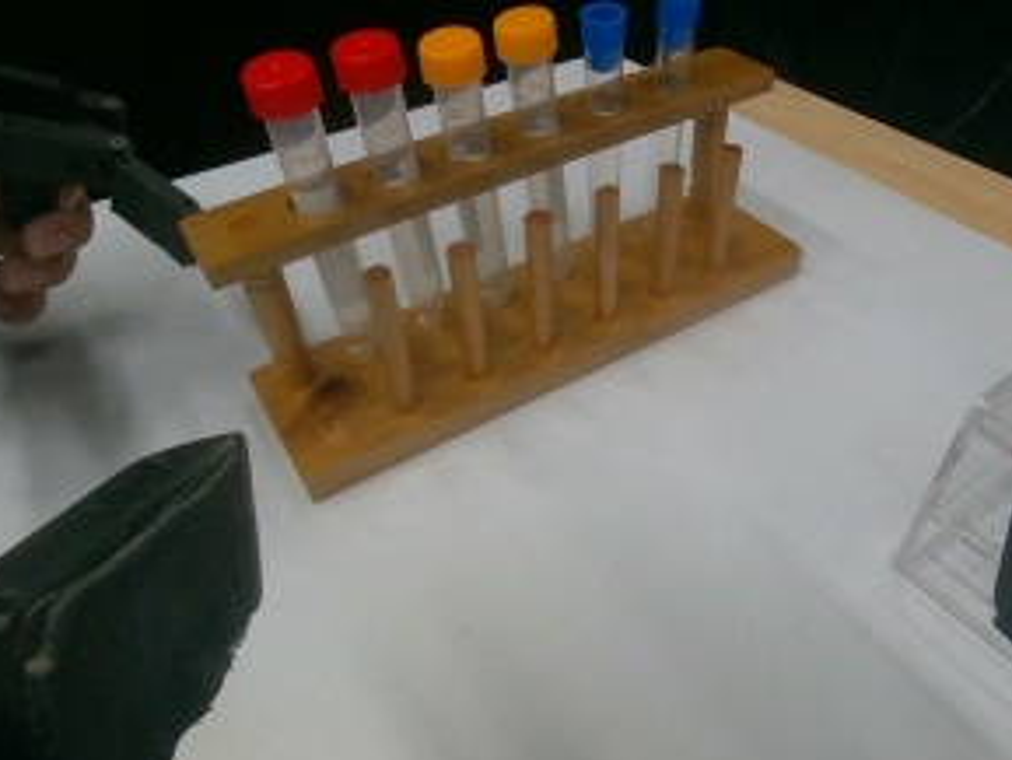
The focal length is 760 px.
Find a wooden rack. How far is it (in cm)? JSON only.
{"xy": [362, 415], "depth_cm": 28.4}
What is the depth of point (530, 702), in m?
0.218
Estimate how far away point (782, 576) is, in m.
0.243
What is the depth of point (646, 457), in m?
0.282
